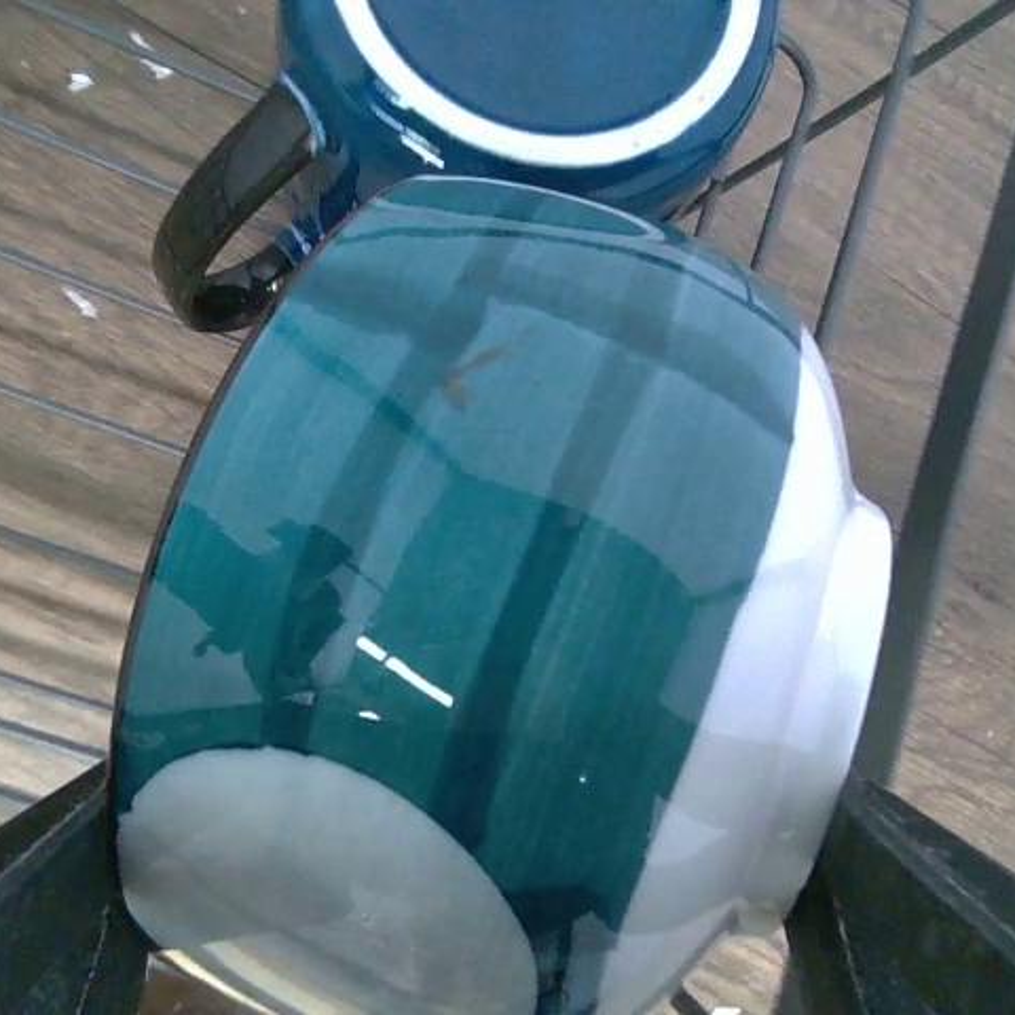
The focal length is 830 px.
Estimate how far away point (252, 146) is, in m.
0.129
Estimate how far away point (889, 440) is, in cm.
25.5
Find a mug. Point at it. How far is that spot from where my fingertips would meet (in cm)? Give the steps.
Where the fingertips would meet: pixel (470, 805), depth: about 9.5 cm
Mug: pixel (614, 104), depth: about 12.6 cm
Forward = object depth - fingertip depth = 12.6 - 9.5 = 3.1 cm
Right of the fingertips: about 2.3 cm
Down from the fingertips: about -9.6 cm
Distance = sqrt(forward^2 + right^2 + down^2) = sqrt(3.1^2 + 2.3^2 + (-9.6)^2) = 10.3 cm
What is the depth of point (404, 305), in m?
0.074
